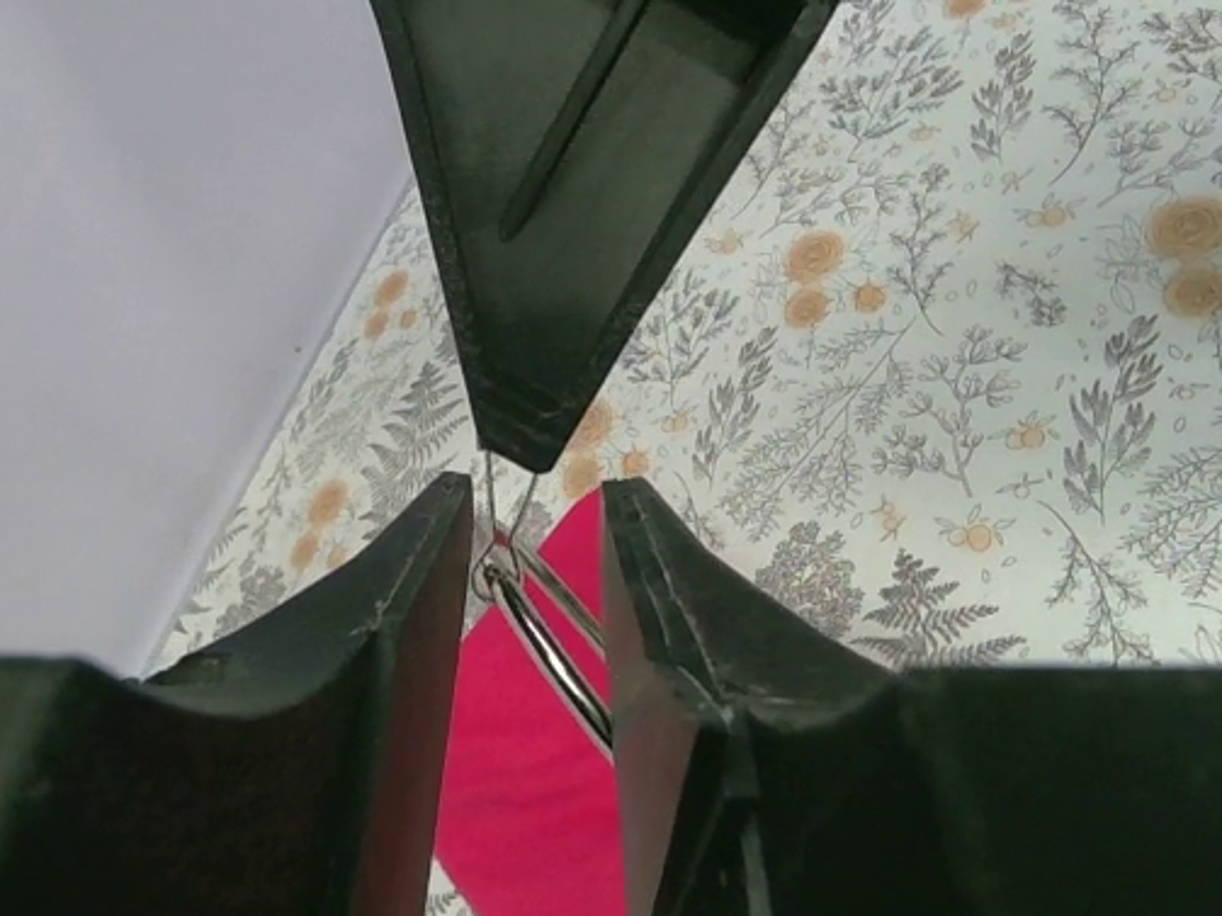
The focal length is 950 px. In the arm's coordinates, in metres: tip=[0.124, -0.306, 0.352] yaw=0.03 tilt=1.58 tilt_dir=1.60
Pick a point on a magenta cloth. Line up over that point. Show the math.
Magenta cloth: at (528, 803)
Spot straight below the gripper: (528, 495)
Error right in the image: about -0.209 m
Error up in the image: about 0.066 m, ignoring height (the point only appears below the landing spot because of the viewpoint)
Image right, in the arm's axes = (cos(yaw), sin(yaw)) = (cos(0.03), sin(0.03)) = (1.000, 0.030)
Image up, in the arm's axes = (-sin(yaw), cos(yaw)) = (-0.030, 1.000)
Move = error right * image right + error up * image up = -0.209 * (1.000, 0.030) + 0.066 * (-0.030, 1.000) = (-0.211, 0.060) m
Target = tip + move = (0.124, -0.306) + (-0.211, 0.060) = (-0.087, -0.246) m
Distance to move = sqrt((-0.211)^2 + 0.060^2) = 0.219 m
Lined up already (within 0.02 m)? 0.219 >= 0.02, so no
